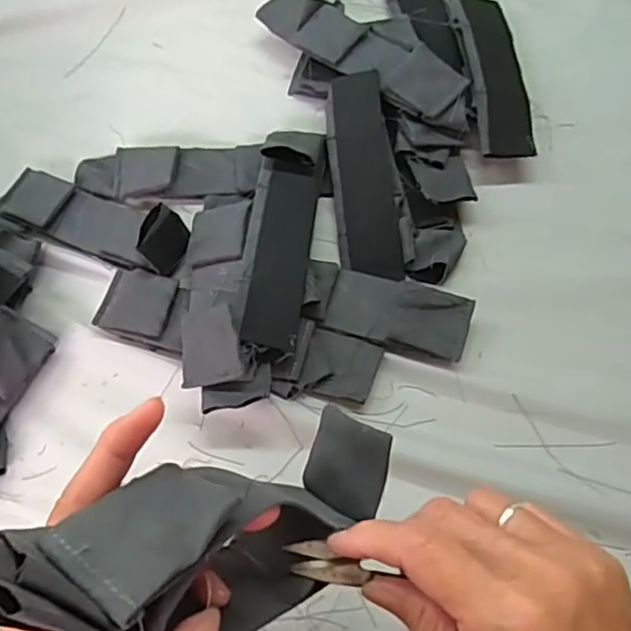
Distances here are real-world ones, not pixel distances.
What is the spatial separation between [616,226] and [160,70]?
16.17 inches

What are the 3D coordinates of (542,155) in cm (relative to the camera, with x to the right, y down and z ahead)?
(18.0, -12.7, 50.5)

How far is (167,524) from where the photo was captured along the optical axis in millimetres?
208

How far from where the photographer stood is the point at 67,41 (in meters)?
0.589

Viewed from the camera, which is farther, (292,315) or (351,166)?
(351,166)

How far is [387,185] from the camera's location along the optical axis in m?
0.481

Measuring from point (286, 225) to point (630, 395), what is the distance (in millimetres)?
262

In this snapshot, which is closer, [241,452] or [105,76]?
[241,452]

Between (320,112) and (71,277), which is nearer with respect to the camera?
(71,277)

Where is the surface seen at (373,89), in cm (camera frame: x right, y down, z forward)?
(4.6, -17.8, 50.0)

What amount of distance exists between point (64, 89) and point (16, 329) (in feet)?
0.822

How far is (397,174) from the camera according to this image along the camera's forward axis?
1.578 feet

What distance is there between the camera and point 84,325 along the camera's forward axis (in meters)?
0.458

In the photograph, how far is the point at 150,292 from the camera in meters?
0.443

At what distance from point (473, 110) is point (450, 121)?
26 millimetres

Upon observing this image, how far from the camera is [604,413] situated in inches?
16.50

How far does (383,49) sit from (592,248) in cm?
22.4

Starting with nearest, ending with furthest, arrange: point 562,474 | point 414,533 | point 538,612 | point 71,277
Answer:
point 538,612 → point 414,533 → point 562,474 → point 71,277

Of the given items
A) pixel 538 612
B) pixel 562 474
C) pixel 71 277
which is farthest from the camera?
pixel 71 277

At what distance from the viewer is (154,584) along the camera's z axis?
18.9 cm

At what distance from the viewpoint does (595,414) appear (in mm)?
419

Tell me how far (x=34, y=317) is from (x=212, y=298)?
0.139m

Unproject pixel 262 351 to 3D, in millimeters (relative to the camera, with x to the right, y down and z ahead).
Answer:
(-34, 23, 412)
